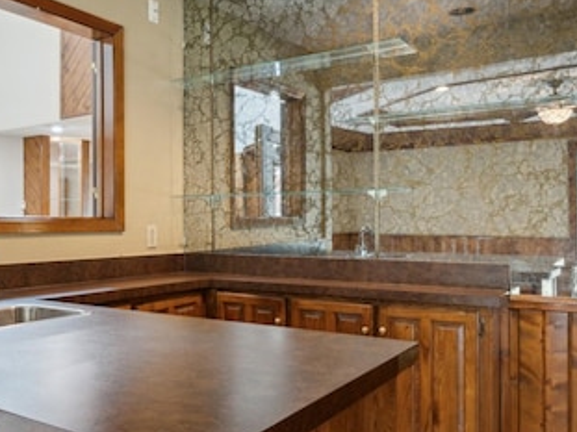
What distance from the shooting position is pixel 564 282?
2574 millimetres

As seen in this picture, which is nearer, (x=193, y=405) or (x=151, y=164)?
(x=193, y=405)

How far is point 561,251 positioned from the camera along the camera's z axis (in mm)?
2620

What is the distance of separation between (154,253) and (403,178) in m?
1.42

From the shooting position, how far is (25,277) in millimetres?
2609

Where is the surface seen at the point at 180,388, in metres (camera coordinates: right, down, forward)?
(-0.20, 0.31, 1.09)

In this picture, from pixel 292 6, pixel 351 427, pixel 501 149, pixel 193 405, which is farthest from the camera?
pixel 292 6

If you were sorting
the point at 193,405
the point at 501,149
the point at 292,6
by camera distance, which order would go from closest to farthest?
the point at 193,405
the point at 501,149
the point at 292,6

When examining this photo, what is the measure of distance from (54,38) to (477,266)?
4.42 meters

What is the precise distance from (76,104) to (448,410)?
391 cm

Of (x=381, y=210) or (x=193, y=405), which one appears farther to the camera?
(x=381, y=210)

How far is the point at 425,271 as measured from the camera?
9.23 feet

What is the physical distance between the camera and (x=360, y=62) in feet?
10.1

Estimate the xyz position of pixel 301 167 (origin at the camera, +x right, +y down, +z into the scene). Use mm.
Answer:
(56, -256, 3258)

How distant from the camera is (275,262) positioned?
10.5 ft

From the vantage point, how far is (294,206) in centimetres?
327

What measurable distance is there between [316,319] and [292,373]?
1510 mm

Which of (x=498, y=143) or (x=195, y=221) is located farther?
(x=195, y=221)

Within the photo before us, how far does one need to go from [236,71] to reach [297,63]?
0.38 m

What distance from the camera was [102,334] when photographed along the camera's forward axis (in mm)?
1577

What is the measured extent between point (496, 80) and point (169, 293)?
1741mm

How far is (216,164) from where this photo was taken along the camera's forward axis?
11.6ft

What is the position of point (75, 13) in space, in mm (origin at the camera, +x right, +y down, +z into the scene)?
(-1053, -995, 2882)
